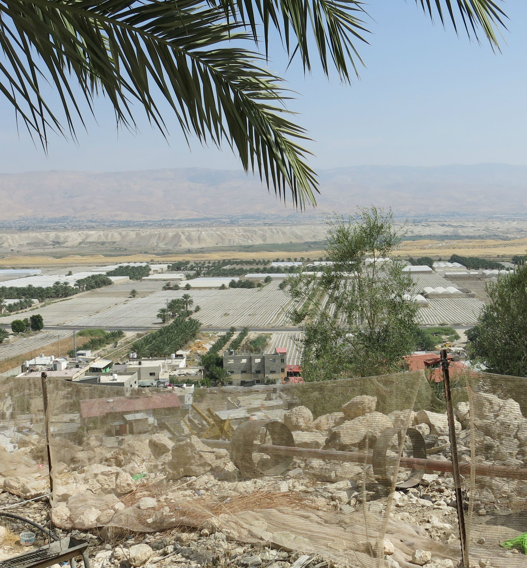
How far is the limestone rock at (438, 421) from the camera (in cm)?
367.8
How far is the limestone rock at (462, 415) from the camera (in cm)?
349.6
